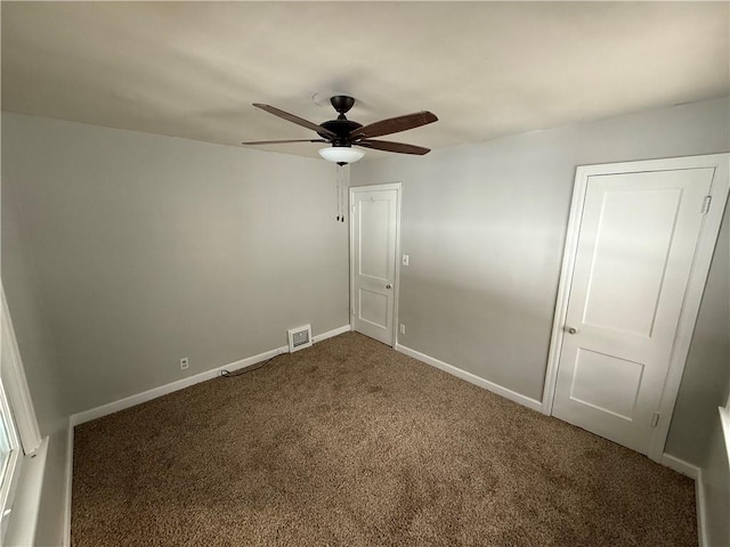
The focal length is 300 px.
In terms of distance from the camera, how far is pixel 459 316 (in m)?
3.01

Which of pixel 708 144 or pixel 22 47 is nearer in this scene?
pixel 22 47

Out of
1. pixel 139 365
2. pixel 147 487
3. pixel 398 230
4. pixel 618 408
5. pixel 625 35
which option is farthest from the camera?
pixel 398 230

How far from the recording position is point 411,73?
1.38m

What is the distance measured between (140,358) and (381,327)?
2.52 m

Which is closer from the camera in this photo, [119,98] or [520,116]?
[119,98]

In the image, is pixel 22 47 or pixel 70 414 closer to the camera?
pixel 22 47

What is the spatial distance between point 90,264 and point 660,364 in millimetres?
4143

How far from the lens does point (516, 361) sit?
2.67m

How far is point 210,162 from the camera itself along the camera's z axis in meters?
2.73

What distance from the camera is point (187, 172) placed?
263cm

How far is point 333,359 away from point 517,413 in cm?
191

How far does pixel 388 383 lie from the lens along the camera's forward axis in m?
2.99

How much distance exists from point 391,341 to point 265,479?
83.8 inches

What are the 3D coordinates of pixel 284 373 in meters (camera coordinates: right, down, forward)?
(-0.86, 1.06, 3.16)

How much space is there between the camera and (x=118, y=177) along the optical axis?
232cm

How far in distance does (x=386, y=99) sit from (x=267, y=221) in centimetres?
198

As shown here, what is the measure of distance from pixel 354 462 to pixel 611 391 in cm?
196

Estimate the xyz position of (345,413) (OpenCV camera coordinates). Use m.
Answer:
(-0.17, 1.20, 2.54)

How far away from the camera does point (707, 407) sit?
1.82m

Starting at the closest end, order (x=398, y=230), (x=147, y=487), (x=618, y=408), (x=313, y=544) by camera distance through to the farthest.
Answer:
(x=313, y=544) → (x=147, y=487) → (x=618, y=408) → (x=398, y=230)

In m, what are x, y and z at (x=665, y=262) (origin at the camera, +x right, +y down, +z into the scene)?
(1.89, -0.07, 1.86)

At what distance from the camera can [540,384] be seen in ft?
8.38
